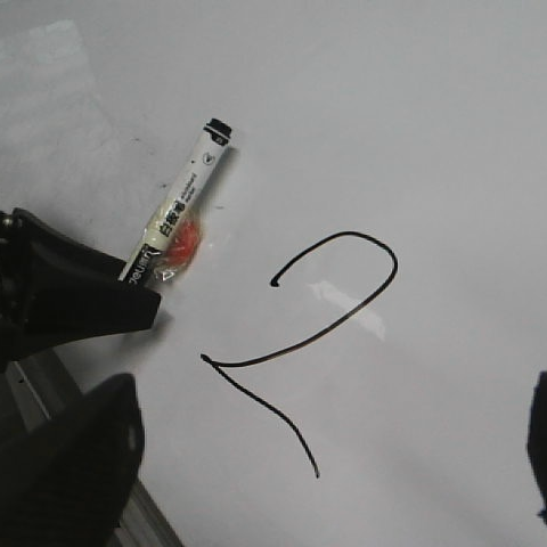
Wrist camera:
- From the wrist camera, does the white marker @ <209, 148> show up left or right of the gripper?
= left
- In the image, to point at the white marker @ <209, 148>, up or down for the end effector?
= up
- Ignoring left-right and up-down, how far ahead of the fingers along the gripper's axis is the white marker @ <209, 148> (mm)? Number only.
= 221
